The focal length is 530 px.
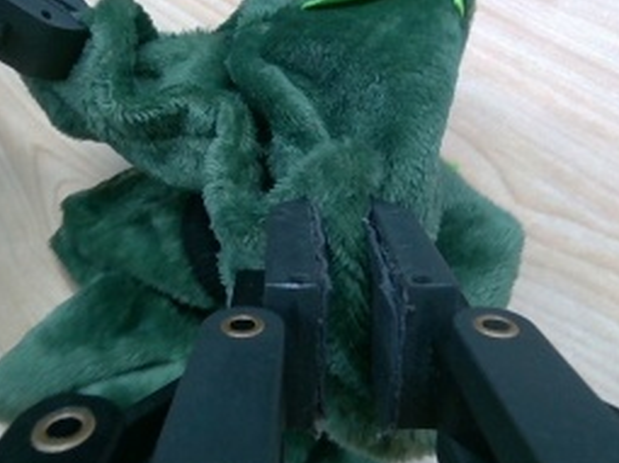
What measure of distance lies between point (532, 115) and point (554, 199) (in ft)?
0.145

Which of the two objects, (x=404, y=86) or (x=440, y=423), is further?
(x=404, y=86)

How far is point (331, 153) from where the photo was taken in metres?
0.103

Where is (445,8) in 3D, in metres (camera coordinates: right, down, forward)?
(0.033, -0.054, 0.126)

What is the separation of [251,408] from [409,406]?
3.2cm

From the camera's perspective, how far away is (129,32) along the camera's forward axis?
0.496 ft

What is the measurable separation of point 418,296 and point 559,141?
0.547 ft

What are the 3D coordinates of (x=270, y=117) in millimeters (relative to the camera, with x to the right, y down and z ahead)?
(-9, -27, 122)

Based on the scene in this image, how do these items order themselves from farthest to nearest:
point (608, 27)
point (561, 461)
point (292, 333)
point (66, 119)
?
point (608, 27)
point (66, 119)
point (292, 333)
point (561, 461)

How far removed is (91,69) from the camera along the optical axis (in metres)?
0.148

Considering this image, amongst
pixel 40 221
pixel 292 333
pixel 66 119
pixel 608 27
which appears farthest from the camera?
pixel 608 27

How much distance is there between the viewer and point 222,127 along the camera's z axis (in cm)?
12.3

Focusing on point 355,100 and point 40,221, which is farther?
point 40,221

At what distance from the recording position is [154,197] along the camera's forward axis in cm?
17.2

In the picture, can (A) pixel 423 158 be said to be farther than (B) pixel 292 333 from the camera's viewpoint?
Yes

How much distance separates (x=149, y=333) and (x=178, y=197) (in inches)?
1.96

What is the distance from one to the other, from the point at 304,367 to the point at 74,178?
18.9 centimetres

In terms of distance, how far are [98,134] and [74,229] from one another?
40 millimetres

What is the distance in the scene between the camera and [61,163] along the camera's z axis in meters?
0.235

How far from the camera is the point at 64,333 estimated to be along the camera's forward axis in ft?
0.423

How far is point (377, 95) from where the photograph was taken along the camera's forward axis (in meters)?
0.116

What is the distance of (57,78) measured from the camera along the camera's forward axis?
6.08 inches

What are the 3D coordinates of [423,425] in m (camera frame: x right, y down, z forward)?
(0.017, 0.029, 0.080)
